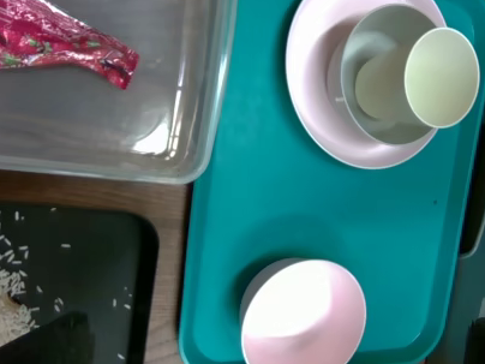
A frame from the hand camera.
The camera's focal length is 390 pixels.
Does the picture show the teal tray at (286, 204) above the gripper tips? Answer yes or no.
yes

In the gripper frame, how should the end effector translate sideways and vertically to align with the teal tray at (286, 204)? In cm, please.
0.5 centimetres right / 9.9 centimetres down

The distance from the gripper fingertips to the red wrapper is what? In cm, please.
26.6 centimetres

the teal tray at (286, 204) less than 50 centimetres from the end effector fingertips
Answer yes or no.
yes

